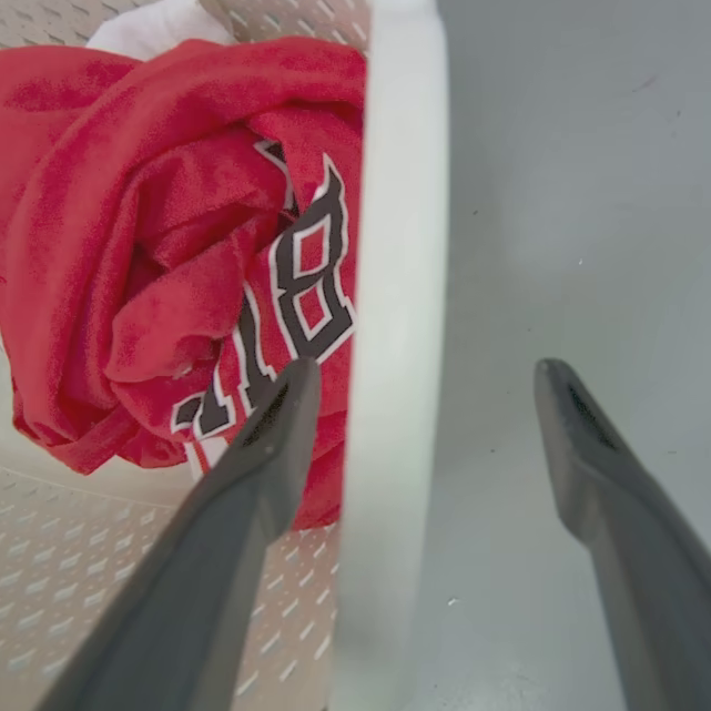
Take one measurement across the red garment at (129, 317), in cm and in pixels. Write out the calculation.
Real size ≈ 14.2 cm
Edge pixels: (123, 456), (141, 62)
Apparent size = √((141 - 123)² + (456 - 62)²) = 394 px
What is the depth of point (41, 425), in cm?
19.1
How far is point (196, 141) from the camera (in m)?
0.17
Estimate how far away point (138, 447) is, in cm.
21.8
